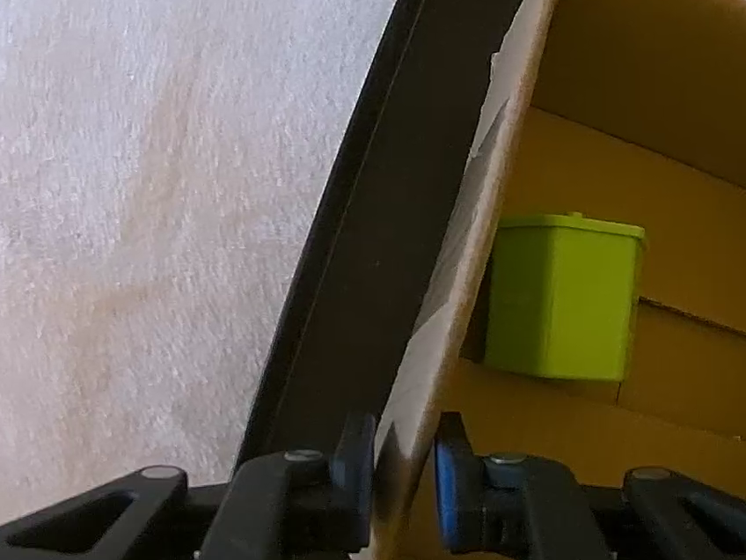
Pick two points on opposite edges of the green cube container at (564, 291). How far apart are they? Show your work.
Actual size: about 4.6 cm
Opposite edges: (553, 377), (571, 214)
Size in the image = sqrt((571 - 553)^2 + (377 - 214)^2) = 164 px
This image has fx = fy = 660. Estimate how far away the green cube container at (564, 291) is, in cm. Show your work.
Depth = focal length * actual size / size in the image = 660 * 4.6 / 164 = 18.5 cm
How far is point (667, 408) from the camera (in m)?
0.22
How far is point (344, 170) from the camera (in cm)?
22.7
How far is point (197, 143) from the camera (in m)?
0.24
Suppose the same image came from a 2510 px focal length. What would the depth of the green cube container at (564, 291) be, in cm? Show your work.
Depth = focal length * actual size / size in the image = 2510 * 4.6 / 164 = 70.4 cm
